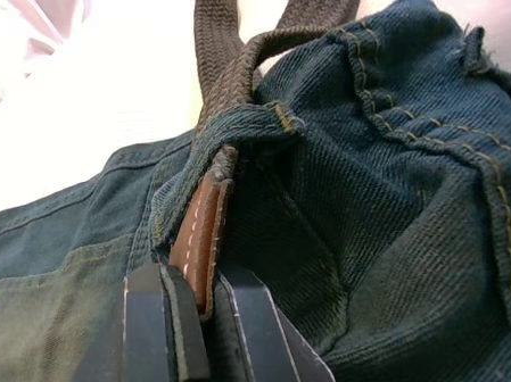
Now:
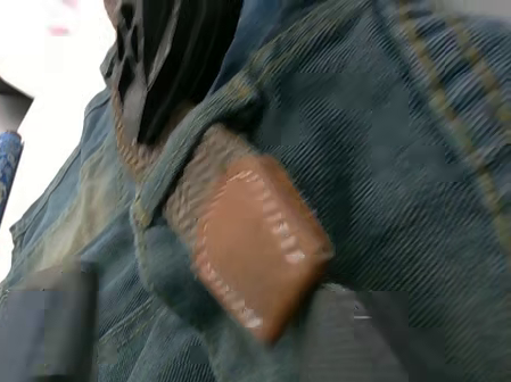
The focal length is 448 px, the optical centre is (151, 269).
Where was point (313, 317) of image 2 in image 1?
on the gripper
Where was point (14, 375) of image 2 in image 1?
on the gripper
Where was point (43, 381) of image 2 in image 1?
on the gripper
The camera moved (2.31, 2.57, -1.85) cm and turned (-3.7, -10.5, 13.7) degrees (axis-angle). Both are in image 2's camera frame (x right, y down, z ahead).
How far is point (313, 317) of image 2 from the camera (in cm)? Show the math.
Same point in image 1: it moves with the camera, so can't triangulate
Estimated depth ≈ 8.0 cm
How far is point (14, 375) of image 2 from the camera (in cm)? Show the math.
Same point in image 1: it moves with the camera, so can't triangulate
Estimated depth ≈ 5.8 cm
